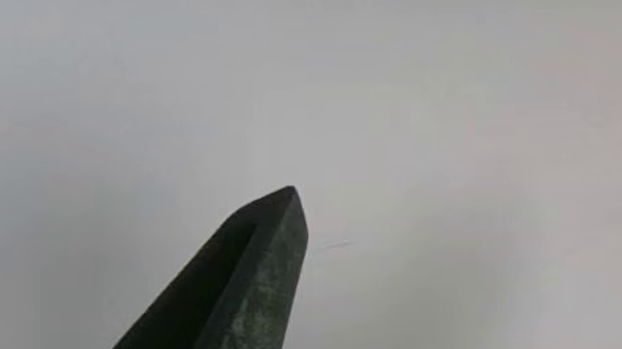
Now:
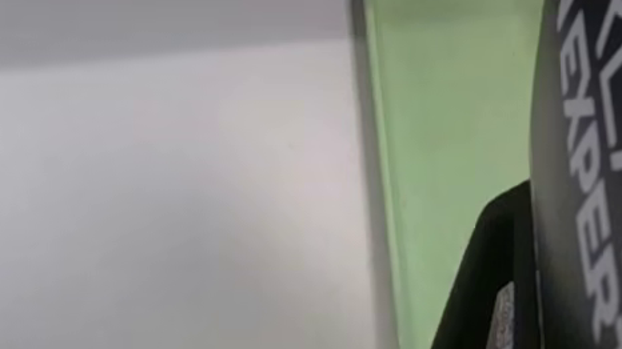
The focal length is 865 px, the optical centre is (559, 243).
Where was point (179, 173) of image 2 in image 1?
[543, 22]
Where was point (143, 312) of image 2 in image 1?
[518, 164]
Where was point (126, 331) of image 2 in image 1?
[502, 182]
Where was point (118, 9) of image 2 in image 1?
out of view
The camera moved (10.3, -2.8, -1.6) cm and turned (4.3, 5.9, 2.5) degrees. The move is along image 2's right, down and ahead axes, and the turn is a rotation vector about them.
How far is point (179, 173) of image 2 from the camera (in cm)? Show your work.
Match in image 1: (543, 22)
Lens distortion: small
With the camera's turn undone = (543, 22) rotated by (-4.3, -5.9, -2.5) degrees = (446, 91)
Shift in x = 446 - 179 = 267 px
Pixels from centre = 446 - 559 = -113 px
Depth = (focal length * move right - pixels from centre * move ahead) / shift = (865 * 10.3 - (-113) * (-1.6)) / 267 = (8909.5 - 180.8) / 267 = 8728.7 / 267 = 32.7 cm
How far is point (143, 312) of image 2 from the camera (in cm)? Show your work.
Match in image 1: (518, 164)
Lens distortion: small
With the camera's turn undone = (518, 164) rotated by (-4.3, -5.9, -2.5) degrees = (426, 233)
Shift in x = 426 - 143 = 283 px
Pixels from centre = 426 - 559 = -133 px
Depth = (focal length * move right - pixels from centre * move ahead) / shift = (865 * 10.3 - (-133) * (-1.6)) / 283 = (8909.5 - 212.8) / 283 = 8696.7 / 283 = 30.7 cm
